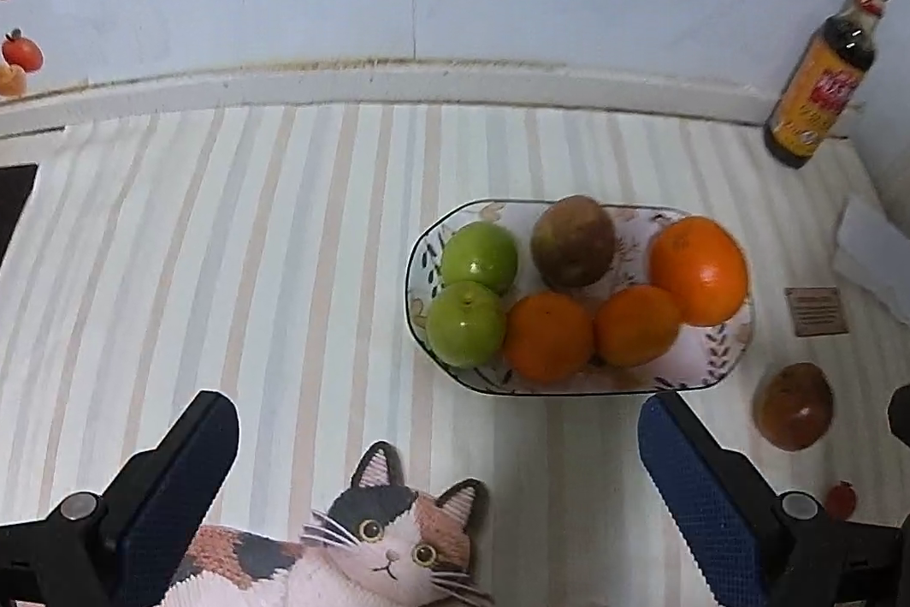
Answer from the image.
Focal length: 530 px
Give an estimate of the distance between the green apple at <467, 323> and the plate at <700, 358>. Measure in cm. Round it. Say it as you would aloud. nineteen centimetres
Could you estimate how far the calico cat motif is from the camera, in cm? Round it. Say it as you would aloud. twenty-nine centimetres
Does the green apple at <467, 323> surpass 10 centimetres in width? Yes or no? no
